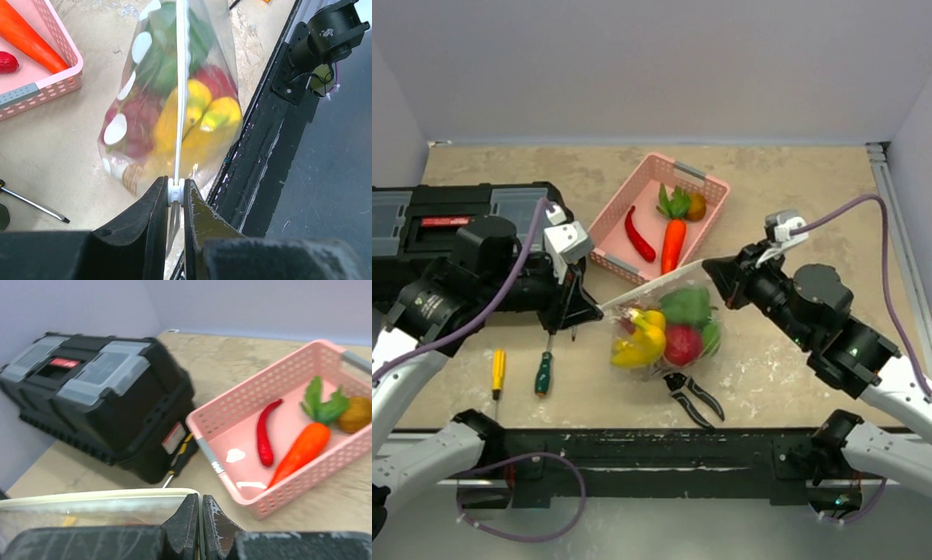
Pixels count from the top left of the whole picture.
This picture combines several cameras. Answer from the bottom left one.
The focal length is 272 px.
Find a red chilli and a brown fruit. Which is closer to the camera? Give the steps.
Red chilli: at (264, 433), depth ≈ 47.4 cm
Brown fruit: at (355, 413), depth ≈ 42.1 cm
Comparison: 42.1 < 47.4
Closer to the camera: brown fruit
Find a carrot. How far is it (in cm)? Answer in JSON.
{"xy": [304, 449], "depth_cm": 41.9}
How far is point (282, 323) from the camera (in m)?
0.667
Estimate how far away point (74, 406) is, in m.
0.397
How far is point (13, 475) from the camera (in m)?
0.689
